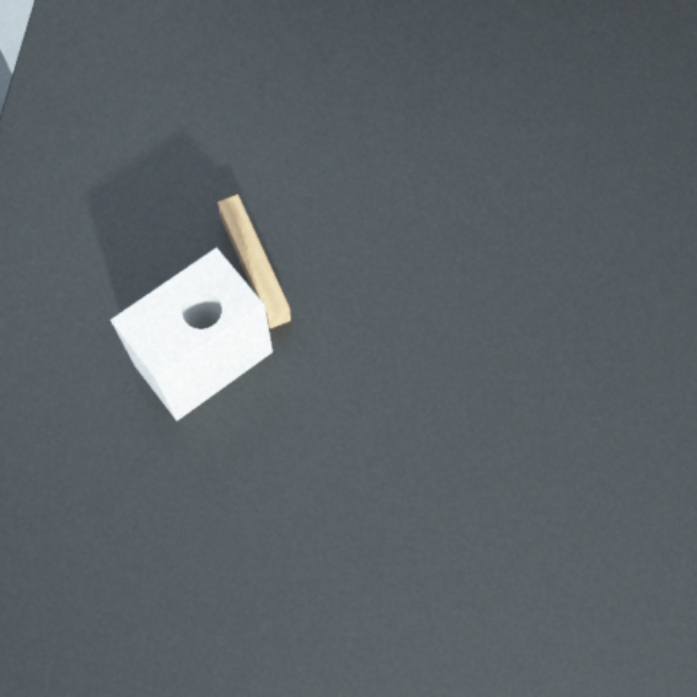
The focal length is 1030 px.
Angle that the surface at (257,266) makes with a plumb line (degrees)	89
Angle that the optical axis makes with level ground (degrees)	68
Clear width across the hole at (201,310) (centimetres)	2.1
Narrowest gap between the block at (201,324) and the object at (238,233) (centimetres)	0.8
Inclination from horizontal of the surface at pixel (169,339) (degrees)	0
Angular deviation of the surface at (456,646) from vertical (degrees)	90
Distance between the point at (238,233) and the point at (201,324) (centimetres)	6.5
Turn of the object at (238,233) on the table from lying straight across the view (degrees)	66
